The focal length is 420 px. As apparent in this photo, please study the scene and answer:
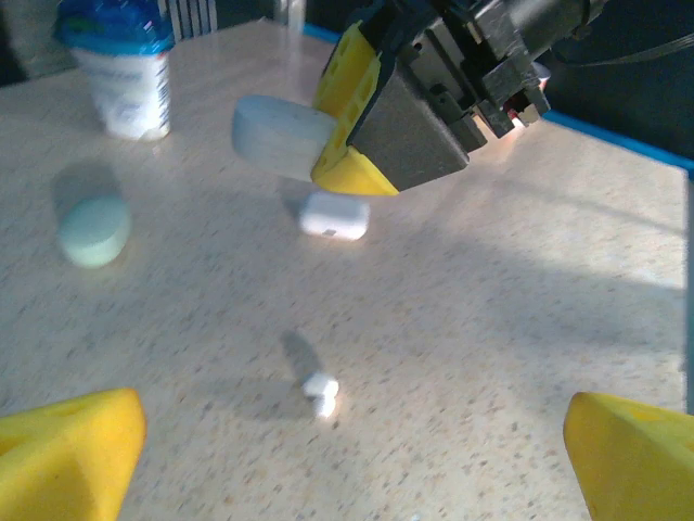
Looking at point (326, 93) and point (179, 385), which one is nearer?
point (326, 93)

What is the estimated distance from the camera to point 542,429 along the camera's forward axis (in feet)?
0.849

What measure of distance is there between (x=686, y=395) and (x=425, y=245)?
0.702 ft

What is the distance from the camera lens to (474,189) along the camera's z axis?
442mm

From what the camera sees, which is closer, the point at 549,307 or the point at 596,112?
the point at 549,307

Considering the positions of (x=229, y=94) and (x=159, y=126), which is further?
(x=229, y=94)

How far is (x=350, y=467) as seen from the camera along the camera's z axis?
0.229 m

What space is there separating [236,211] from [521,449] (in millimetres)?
279

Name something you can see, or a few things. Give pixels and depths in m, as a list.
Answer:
- tiny white earbud (321, 393): 0.246 m
- small white case (334, 215): 0.349 m

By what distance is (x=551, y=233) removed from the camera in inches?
15.89

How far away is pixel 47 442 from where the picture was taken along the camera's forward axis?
6.5 centimetres

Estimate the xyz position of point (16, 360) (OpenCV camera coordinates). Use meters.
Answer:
(-0.195, 0.060, 0.246)

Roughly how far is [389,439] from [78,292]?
227mm

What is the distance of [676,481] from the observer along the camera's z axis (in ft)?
0.201

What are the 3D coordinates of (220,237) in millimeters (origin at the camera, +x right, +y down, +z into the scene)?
(-103, -18, 343)

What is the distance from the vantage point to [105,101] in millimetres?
395

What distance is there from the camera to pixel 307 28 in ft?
2.586

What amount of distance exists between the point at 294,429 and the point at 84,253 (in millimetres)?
188
